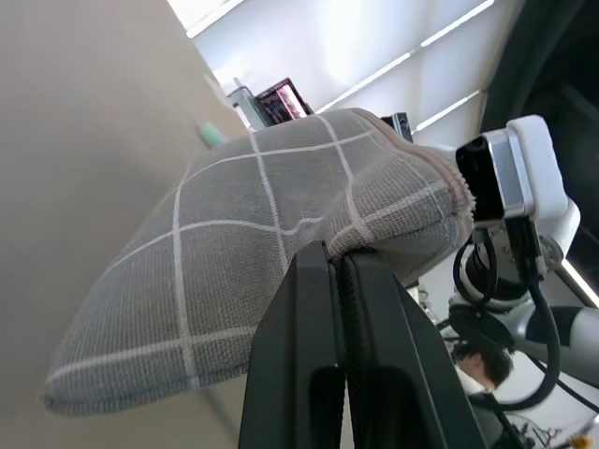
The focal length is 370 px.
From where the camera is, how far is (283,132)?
0.596 feet

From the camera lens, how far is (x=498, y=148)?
188mm

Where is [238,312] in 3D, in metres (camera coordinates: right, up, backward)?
(-0.018, -0.024, -0.105)

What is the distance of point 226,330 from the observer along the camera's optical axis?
0.330ft

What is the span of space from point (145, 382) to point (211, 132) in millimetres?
327

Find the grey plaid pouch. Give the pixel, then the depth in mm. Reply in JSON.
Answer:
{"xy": [253, 272], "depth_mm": 117}

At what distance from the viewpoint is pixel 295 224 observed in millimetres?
136

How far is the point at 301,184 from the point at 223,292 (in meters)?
0.061

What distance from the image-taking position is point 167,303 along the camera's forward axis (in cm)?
10.3

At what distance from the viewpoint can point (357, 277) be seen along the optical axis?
0.249ft

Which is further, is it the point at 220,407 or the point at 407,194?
the point at 220,407

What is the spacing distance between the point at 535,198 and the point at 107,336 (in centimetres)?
20.0

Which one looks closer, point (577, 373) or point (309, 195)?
point (309, 195)

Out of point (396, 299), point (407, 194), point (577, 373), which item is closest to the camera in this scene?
point (396, 299)

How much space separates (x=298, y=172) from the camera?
0.157 metres

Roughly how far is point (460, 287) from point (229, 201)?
0.289 meters

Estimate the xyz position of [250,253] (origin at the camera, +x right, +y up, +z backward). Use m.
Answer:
(-0.017, -0.009, -0.123)

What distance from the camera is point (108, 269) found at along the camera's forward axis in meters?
0.114
